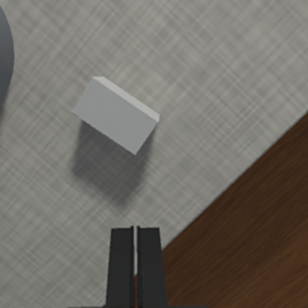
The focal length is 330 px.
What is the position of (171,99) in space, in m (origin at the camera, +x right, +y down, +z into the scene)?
(0.011, -0.037, 0.223)

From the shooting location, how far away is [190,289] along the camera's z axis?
1.02m

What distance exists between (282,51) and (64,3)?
142 mm

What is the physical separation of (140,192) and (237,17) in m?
0.13

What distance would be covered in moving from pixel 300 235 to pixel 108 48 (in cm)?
92.7

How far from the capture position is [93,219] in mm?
245

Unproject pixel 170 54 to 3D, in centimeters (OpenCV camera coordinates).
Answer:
(1.1, -6.5, 21.7)

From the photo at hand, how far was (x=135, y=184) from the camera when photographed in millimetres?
238

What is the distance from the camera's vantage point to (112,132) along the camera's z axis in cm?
19.3

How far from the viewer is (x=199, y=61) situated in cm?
21.8

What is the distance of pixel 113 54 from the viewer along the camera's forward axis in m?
0.22

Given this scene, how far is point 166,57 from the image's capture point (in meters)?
0.22

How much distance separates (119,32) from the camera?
0.704ft

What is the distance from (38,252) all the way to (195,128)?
0.500ft

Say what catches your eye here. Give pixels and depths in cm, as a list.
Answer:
- block (115, 114): 19.1 cm
